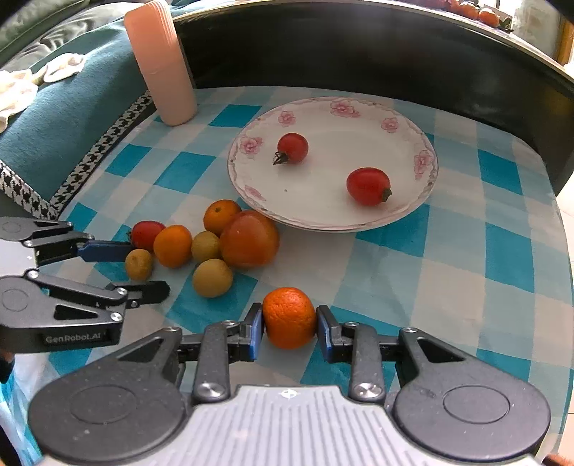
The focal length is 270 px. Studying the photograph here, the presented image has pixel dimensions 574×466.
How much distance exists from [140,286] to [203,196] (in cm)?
11.5

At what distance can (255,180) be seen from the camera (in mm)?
225

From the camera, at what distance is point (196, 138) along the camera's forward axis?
302mm

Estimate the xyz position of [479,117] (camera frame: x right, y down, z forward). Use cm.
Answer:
(24.3, -16.9, 24.5)

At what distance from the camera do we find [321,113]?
0.867 ft

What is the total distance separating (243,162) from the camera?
0.227 meters

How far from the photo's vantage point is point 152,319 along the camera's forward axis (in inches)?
7.33

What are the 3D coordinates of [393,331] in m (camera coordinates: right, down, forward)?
(0.069, 0.054, 0.162)

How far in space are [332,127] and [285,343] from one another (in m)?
0.228

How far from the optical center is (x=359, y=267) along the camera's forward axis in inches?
7.47

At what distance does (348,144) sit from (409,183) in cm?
7.9

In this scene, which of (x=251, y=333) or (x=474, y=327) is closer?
(x=251, y=333)

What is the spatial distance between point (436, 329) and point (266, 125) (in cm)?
24.0

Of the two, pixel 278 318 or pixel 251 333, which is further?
pixel 278 318

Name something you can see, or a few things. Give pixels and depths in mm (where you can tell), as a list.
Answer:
- white flowered plate [401,118]: 229 mm
- dark raised wall [358,54]: 253 mm
- teal cushion [65,115]

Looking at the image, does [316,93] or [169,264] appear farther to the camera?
[316,93]

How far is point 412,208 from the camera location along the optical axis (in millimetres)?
169

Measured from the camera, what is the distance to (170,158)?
287 millimetres
